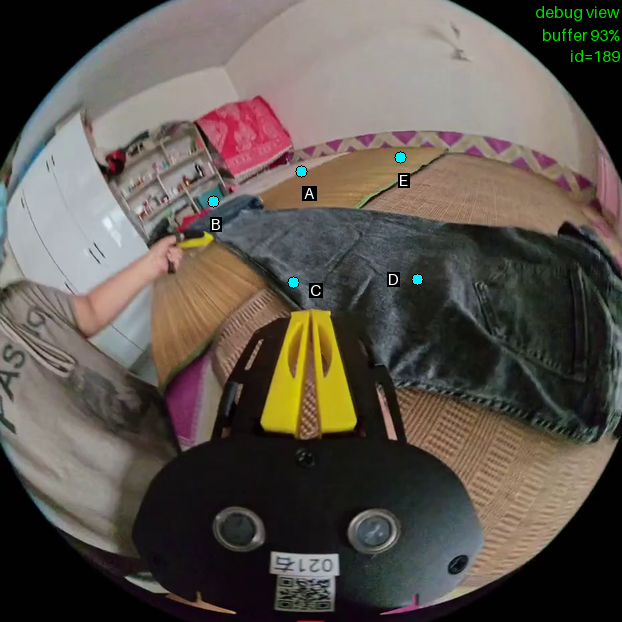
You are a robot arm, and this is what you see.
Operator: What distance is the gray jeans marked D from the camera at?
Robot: approximately 0.297 m
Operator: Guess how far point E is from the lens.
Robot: approximately 1.045 m
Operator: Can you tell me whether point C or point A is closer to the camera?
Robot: point C
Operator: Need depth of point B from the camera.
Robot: approximately 2.455 m
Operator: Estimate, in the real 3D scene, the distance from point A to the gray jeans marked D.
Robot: approximately 1.868 m
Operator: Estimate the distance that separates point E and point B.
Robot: approximately 2.631 m
